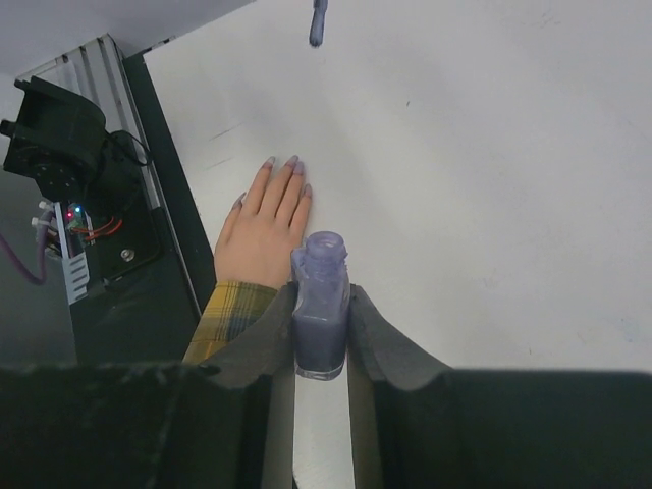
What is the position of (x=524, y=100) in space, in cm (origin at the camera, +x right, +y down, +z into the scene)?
(21.8, -16.5, 43.5)

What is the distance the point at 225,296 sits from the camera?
13.92 inches

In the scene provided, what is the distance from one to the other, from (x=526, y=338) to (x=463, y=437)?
35.0cm

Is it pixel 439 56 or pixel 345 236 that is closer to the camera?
pixel 345 236

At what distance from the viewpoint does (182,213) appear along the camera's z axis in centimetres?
45.7

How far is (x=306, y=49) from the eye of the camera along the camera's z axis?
0.524 metres

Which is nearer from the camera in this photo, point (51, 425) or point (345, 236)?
point (51, 425)

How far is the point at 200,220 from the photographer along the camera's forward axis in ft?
1.472

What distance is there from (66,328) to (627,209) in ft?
1.885

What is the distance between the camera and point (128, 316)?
41.0 cm

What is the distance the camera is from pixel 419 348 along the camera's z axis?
0.089 metres

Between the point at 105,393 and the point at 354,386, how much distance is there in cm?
6.8

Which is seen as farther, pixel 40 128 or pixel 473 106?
pixel 473 106

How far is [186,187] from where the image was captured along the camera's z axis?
1.545 ft

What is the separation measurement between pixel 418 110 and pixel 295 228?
0.202 meters

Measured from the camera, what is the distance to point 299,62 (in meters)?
0.517

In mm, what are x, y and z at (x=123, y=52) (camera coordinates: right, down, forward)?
(-330, -320, 639)

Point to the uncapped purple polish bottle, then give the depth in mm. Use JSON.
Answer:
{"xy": [321, 306], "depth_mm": 117}

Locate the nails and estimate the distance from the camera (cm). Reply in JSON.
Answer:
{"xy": [290, 163], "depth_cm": 44.1}
